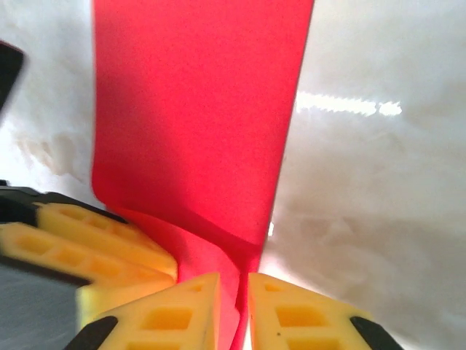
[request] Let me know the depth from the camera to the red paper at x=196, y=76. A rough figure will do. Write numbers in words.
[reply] Ten centimetres.
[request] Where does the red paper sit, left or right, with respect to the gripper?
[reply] Left.
